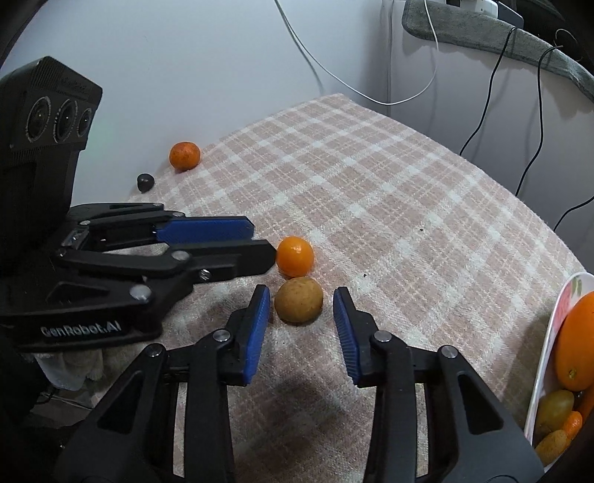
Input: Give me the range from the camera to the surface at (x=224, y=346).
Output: 7.0 centimeters
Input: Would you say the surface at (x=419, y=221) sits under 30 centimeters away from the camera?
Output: yes
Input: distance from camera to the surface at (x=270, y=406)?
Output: 9.7 centimeters
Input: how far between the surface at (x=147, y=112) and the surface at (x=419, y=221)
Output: 31.2 centimeters
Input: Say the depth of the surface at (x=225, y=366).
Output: 6.4 centimeters
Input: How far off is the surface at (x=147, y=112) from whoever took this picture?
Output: 20.2 centimeters
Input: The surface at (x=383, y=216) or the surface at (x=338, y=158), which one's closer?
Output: the surface at (x=383, y=216)
